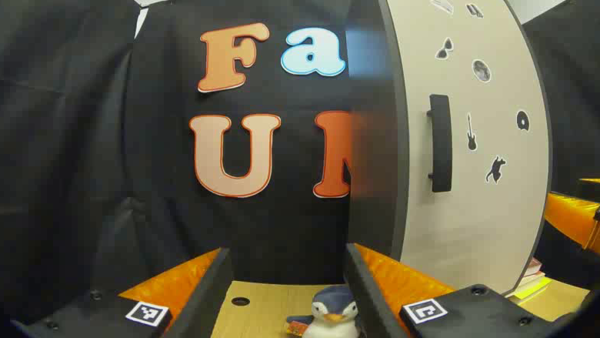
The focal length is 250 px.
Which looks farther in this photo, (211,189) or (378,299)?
(211,189)

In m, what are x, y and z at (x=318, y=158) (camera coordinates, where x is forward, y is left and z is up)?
(0.887, -0.066, 0.040)

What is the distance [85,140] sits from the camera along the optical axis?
23.69 inches

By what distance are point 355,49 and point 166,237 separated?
3.308 feet

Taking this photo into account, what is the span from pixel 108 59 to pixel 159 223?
2.568 ft

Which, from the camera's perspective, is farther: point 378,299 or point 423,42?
point 423,42

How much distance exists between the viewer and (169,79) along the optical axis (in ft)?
2.784

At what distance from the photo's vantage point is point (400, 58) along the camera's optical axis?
328mm

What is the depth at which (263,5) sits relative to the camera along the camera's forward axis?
0.856 meters

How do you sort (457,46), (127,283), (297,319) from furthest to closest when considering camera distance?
(127,283)
(297,319)
(457,46)

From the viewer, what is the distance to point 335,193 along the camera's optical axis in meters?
0.862

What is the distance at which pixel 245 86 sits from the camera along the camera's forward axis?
87.0 centimetres

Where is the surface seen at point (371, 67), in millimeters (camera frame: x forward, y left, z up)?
(443, -150, 228)

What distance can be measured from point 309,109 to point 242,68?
0.327m

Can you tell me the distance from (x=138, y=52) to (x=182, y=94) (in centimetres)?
34.4

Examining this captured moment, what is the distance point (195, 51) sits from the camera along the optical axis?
0.855 m

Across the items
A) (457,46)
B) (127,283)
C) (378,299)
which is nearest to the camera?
(378,299)

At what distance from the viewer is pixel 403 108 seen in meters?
0.334

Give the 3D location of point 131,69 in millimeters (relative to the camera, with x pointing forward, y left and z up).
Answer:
(798, 729, 464)

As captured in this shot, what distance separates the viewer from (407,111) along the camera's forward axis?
13.06 inches

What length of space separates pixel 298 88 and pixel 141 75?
0.674 meters

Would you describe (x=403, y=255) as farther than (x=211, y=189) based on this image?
No

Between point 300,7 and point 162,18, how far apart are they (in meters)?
0.661
